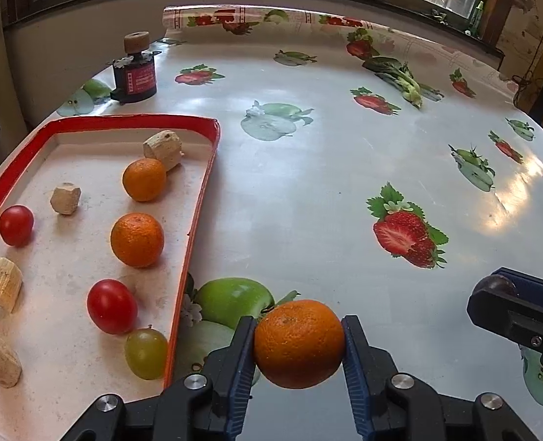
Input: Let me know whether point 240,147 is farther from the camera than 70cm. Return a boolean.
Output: False
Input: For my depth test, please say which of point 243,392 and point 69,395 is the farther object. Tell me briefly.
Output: Point 69,395, by depth.
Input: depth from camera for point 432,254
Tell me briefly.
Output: Around 22.3cm.
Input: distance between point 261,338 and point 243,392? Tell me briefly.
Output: That's roughly 2.4cm.
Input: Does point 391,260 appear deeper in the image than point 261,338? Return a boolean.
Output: True
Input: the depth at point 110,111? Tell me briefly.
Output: Approximately 33.6cm.
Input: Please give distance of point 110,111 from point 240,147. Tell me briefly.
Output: approx 19.9cm
